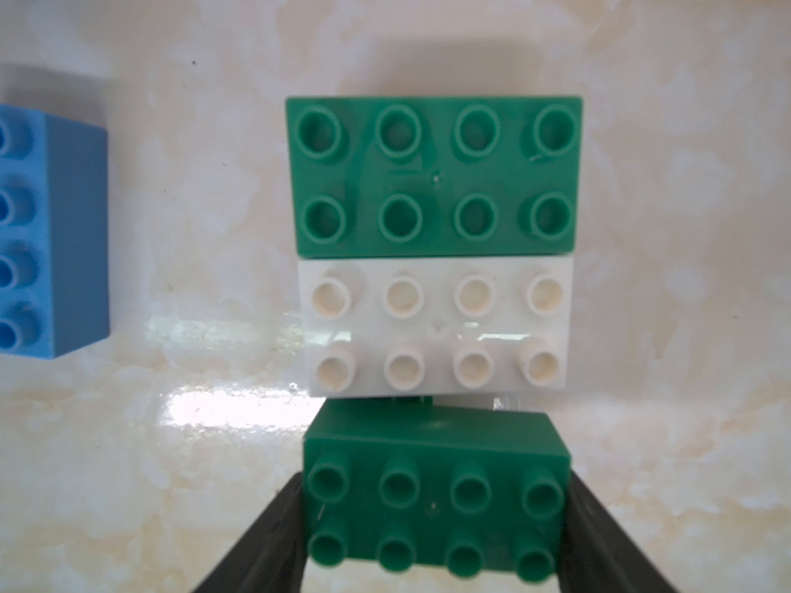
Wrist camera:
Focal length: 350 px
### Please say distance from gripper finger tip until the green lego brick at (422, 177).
7.7 centimeters.

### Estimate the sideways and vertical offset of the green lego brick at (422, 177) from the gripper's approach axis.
0.3 centimeters to the left, 7.5 centimeters up.

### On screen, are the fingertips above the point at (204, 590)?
Yes.

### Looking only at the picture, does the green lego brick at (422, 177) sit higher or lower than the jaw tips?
Higher.

